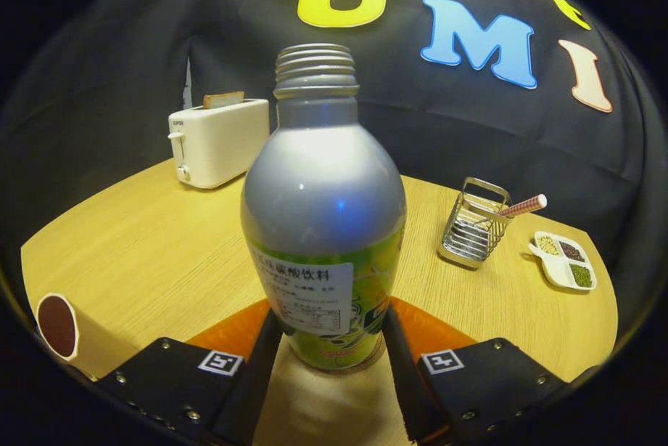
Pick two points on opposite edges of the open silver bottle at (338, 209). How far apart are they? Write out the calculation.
Physical span ≈ 5.8 cm
Edge pixels: (241, 191), (405, 222)
Span in pixels = √((405 − 241)² + (222 − 191)²) = 167 px
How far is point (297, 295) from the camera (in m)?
0.083
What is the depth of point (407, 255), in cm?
28.6
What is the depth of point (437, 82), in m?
0.448
